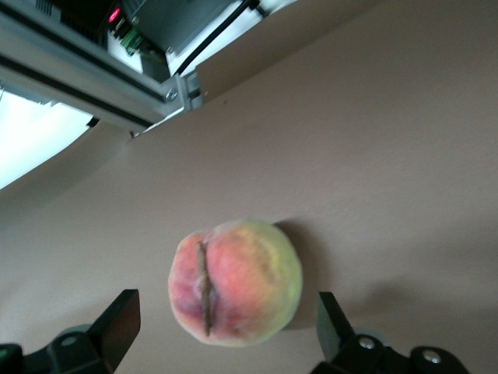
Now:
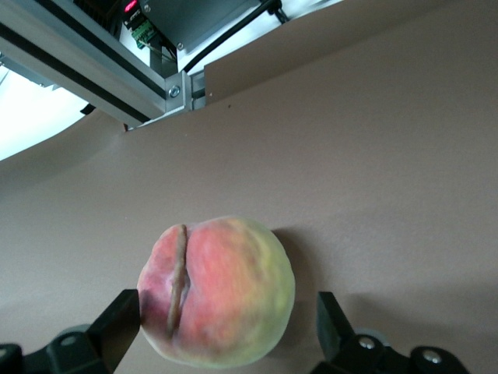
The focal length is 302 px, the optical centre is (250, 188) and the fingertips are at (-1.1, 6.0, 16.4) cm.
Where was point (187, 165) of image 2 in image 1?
[195, 162]
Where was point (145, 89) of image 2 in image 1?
[143, 97]
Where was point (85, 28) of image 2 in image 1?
[79, 48]
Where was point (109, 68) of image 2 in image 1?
[106, 81]
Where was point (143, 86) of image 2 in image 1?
[141, 93]
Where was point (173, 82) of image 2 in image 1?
[169, 86]
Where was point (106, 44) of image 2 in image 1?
[101, 60]
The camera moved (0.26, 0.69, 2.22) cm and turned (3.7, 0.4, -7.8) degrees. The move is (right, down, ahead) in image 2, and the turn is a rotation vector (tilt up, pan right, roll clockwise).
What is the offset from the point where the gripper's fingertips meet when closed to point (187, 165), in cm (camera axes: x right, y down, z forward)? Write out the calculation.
Same point in image 1: (195, 162)
Lens distortion: small
Corrected for the turn = (195, 162) rotated by (-3.7, -0.4, 7.8) degrees = (196, 174)
Disparity in x = 196 - 187 = 9 px, too small to triangulate
Estimated depth ≈ 24.9 cm
Right of the camera = (x - centre x) × depth / focal length = (187 - 250) × 24.9 / 302 = -5.2 cm
Down from the camera = (y - centre y) × depth / focal length = (165 - 188) × 24.9 / 302 = -1.9 cm
From the fingertips = (right, down, depth) - fingertips = (-5.2, -1.9, 24.9) - (-1.1, 6.0, 16.4) = (-4.1, -7.9, 8.5) cm
If I closed now, would that point be between the fingertips? no
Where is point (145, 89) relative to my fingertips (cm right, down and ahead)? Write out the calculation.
Same point in image 1: (143, 97)
Lens distortion: small
Corrected for the turn = (143, 97) rotated by (-3.7, -0.4, 7.8) degrees = (154, 104)
Disparity in y = 104 - 89 = 15 px
Pixels from centre = 104 - 188 = -84 px
Depth = (focal length × move down - pixels from centre × move ahead) / disparity = (302 × 0.69 - (-84) × 2.22) / 15 = (208.38 - (-186.48)) / 15 = 394.86 / 15 = 26.3 cm
Right of the camera ≈ -9.3 cm
Down from the camera ≈ -8.6 cm
From the fingertips = (right, down, depth) - fingertips = (-9.3, -8.6, 26.3) - (-1.1, 6.0, 16.4) = (-8.2, -14.6, 9.9) cm
If I closed now, would that point be between the fingertips? no
